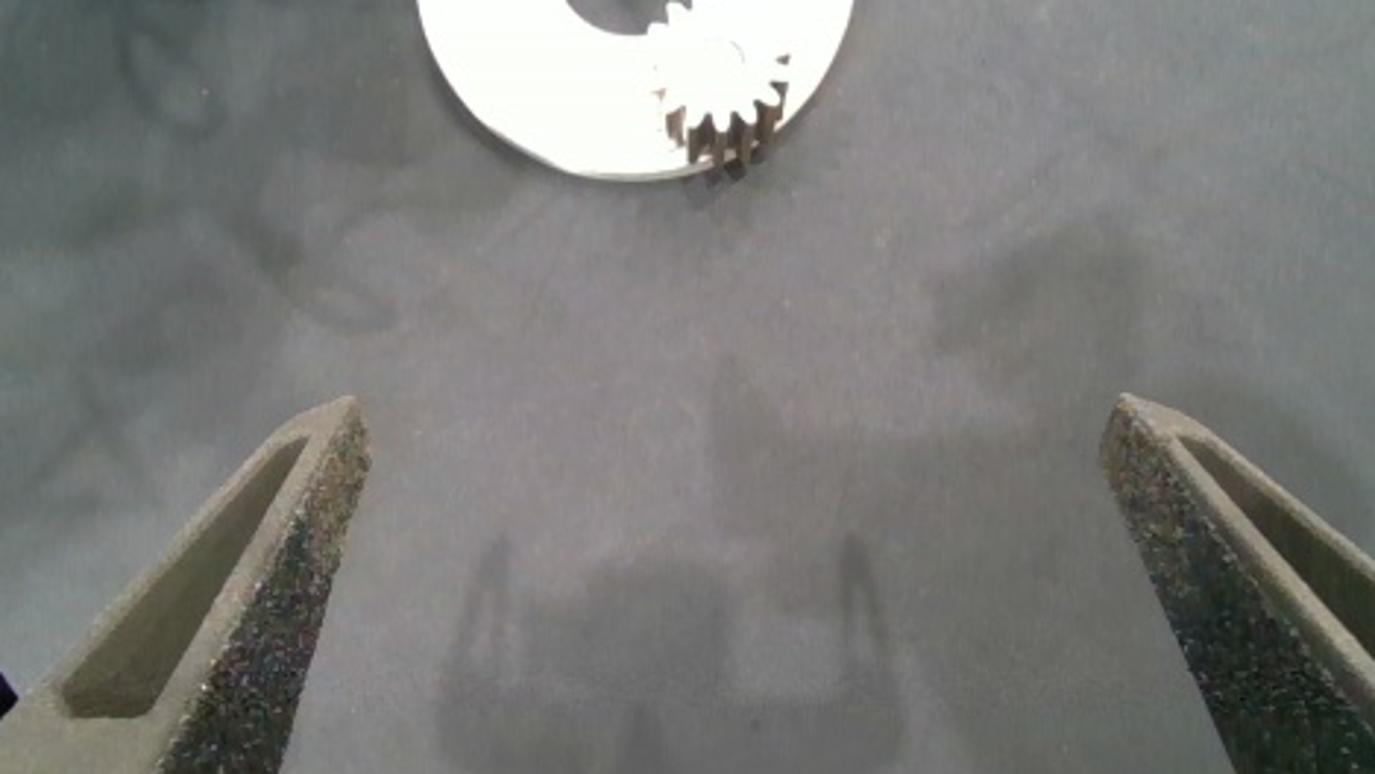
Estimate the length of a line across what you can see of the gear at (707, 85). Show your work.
True size ≈ 3.1 cm
Edges: (669, 134), (742, 42)
Size in pixels = √((742 - 669)² + (134 - 42)²) = 117 px
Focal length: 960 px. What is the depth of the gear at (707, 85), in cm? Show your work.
Depth = focal length · true size / size in pixels = 960 · 3.1 / 117 = 25.4 cm
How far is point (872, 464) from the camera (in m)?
0.284
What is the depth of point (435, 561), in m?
0.286
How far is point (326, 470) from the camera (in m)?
0.111
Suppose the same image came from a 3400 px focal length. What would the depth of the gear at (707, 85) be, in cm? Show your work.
Depth = focal length · true size / size in pixels = 3400 · 3.1 / 117 = 90.1 cm
